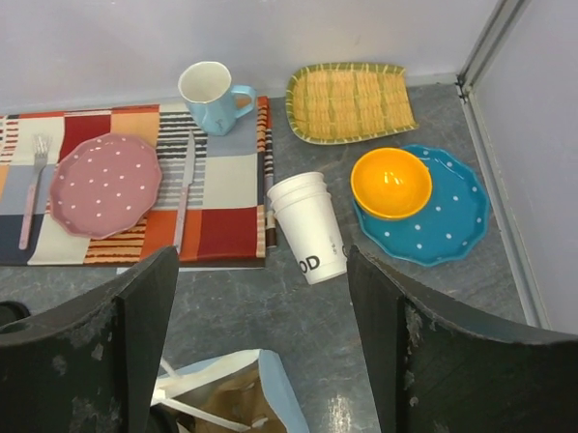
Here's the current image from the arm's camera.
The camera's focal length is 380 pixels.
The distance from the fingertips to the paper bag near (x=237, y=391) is 0.390 m.
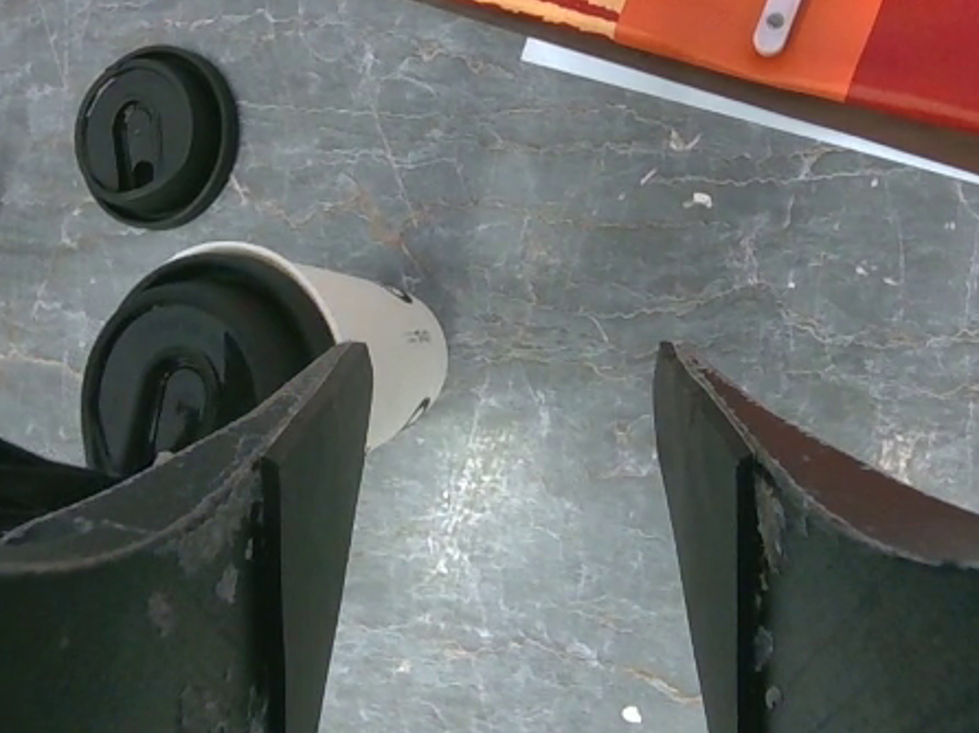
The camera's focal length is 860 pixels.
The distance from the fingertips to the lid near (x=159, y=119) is 0.311 m.
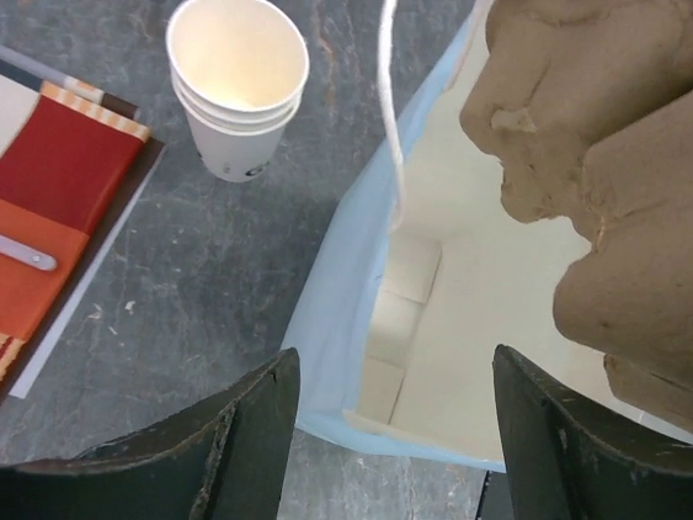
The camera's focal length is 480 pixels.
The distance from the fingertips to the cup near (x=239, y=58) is 0.304 m.
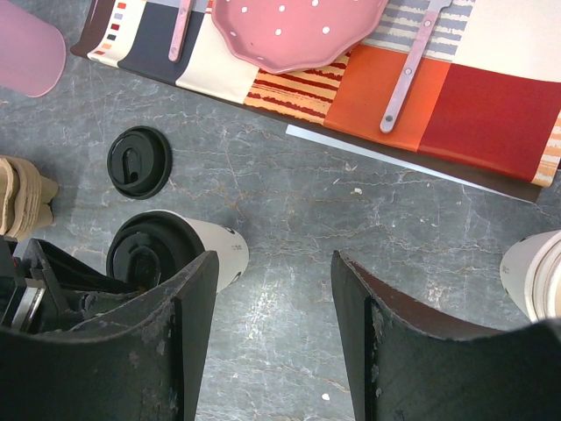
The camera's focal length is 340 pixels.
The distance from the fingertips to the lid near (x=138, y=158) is 0.309 m.
